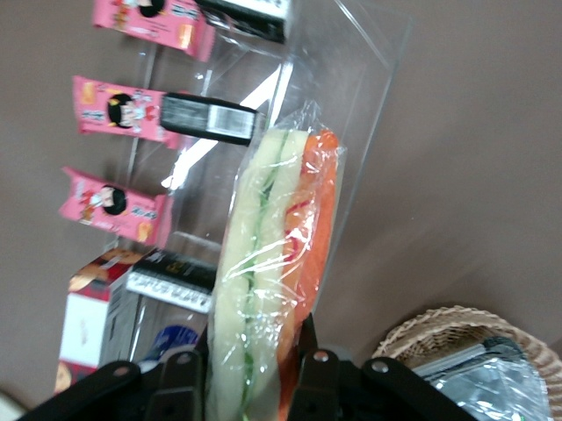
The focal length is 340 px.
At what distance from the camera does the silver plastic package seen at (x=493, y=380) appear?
0.375 m
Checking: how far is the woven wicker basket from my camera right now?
0.418 m
